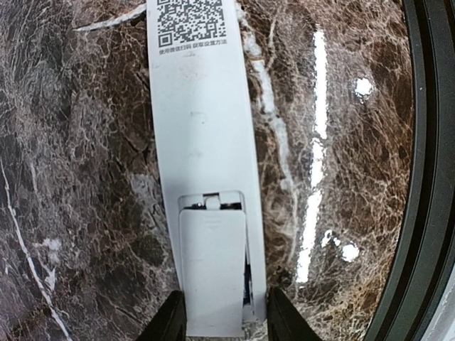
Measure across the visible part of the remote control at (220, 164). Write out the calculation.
True size ≈ 3.4 cm
Endpoints: (159, 172), (256, 160)
Size in the image = √((256 − 159)² + (172 − 160)²) = 98 px
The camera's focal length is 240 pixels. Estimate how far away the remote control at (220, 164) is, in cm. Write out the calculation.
Depth = focal length × true size ÷ size in the image = 240 × 3.4 ÷ 98 = 8.3 cm
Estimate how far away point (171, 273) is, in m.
0.113
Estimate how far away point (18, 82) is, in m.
0.109
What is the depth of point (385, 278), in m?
0.104
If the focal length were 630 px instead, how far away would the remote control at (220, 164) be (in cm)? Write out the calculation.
Depth = focal length × true size ÷ size in the image = 630 × 3.4 ÷ 98 = 21.9 cm
